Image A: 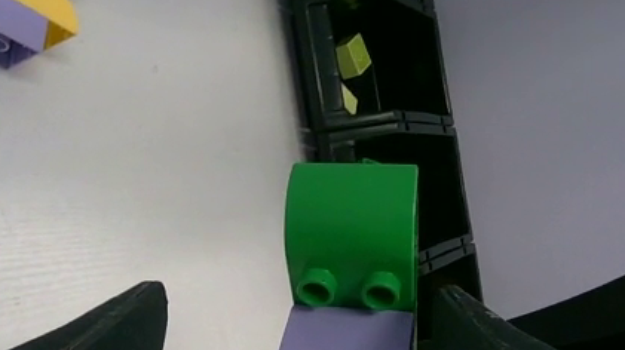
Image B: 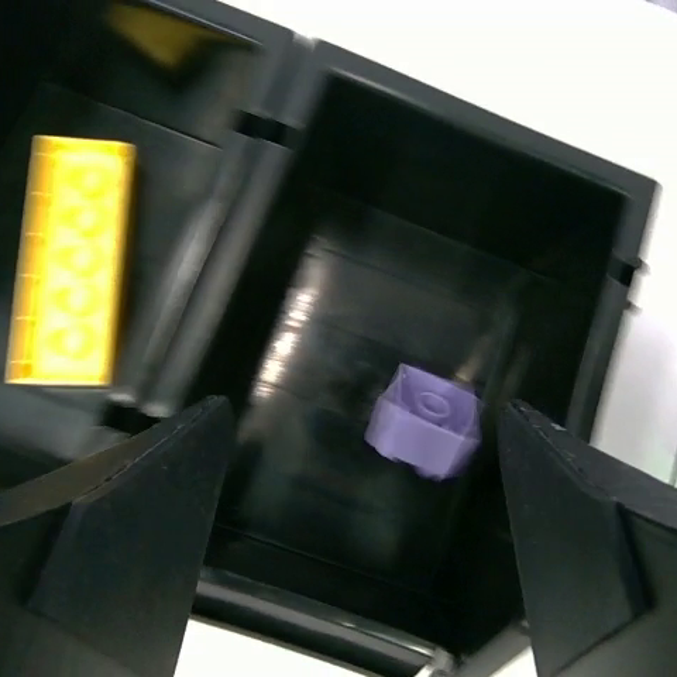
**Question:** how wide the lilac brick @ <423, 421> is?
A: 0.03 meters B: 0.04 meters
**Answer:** B

